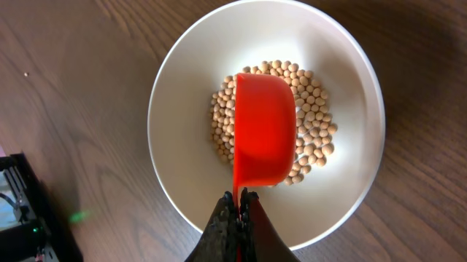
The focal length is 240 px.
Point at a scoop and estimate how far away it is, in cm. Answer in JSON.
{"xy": [265, 102], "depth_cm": 9.8}
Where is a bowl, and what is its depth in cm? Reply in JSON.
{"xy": [252, 32], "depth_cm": 18.3}
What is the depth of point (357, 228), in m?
0.215
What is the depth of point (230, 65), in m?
0.218
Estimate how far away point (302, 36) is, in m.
0.164
